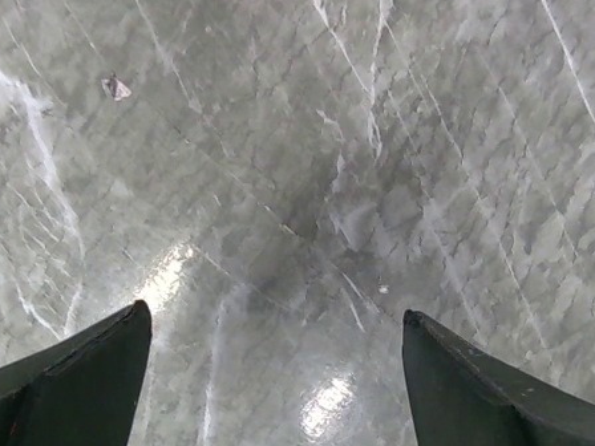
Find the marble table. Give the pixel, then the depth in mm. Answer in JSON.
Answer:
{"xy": [430, 122], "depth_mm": 264}

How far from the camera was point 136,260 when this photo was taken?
0.248 metres

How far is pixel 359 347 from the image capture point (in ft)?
0.839

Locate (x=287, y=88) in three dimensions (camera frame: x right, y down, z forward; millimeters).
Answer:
(-5, -65, 258)

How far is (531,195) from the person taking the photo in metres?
0.267

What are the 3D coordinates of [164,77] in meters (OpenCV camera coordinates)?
(-0.064, -0.069, 0.253)

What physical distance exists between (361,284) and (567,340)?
0.371 feet

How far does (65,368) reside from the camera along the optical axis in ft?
0.309

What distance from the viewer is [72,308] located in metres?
0.244

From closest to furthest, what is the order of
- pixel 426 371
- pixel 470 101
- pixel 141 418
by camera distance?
pixel 426 371 < pixel 141 418 < pixel 470 101

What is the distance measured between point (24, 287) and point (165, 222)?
0.073m

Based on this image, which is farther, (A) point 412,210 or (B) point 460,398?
(A) point 412,210

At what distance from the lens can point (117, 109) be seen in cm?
25.0

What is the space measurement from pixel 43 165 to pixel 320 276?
0.142 m

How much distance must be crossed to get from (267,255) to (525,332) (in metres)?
0.138

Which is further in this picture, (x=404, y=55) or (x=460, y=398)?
(x=404, y=55)

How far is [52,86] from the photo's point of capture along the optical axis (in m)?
0.248

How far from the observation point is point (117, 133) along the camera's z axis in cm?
25.0
